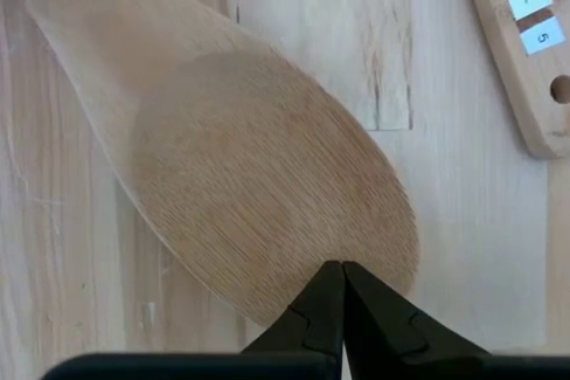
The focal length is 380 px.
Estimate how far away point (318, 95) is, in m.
0.104
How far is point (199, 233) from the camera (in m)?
0.105
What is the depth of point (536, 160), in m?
0.117
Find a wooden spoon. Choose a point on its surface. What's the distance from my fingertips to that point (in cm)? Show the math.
Where the fingertips would meet: at (343, 277), depth ≈ 10.9 cm
Wooden spoon: at (272, 188), depth ≈ 10.6 cm
Ahead = object depth − fingertip depth = 10.6 − 10.9 = -0.3 cm
Right of the fingertips ≈ -2.0 cm
Down from the fingertips ≈ -2.5 cm
Straight-line distance = √(ahead² + right² + down²) = √((-0.3)² + (-2.0)² + (-2.5)²) = 3.2 cm
